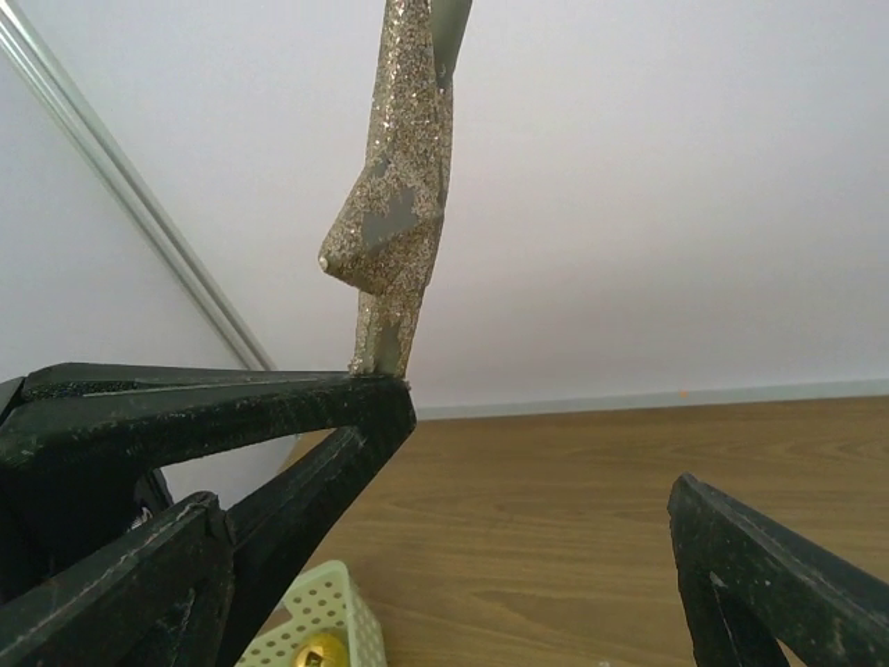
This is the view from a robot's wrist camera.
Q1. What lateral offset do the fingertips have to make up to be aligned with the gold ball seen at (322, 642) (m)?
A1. 0.102 m left

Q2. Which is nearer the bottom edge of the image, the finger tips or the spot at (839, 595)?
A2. the spot at (839, 595)

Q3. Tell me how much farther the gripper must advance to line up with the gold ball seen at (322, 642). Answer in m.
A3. 0.214 m

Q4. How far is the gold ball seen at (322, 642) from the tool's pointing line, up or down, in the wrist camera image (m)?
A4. 0.350 m down

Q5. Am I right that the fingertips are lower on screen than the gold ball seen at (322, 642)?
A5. no

